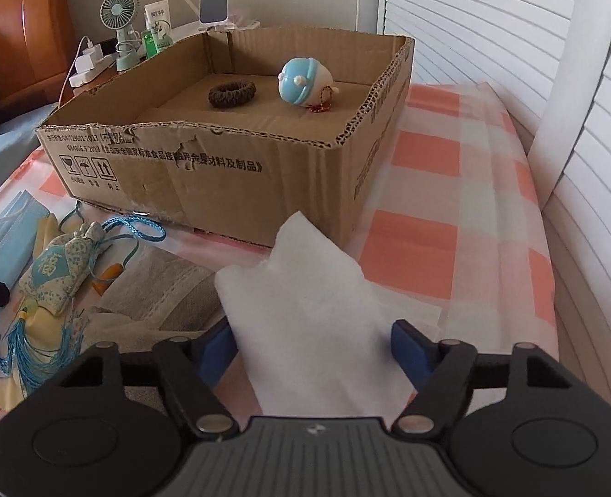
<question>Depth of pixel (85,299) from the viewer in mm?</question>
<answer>It's about 184 mm away.</answer>
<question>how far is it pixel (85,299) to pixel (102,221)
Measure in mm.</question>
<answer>I get 76 mm.</answer>
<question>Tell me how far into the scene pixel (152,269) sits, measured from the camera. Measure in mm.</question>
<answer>About 183 mm.</answer>
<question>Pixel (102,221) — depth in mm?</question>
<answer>I'd say 235 mm.</answer>
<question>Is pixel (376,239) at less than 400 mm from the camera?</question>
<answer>Yes</answer>
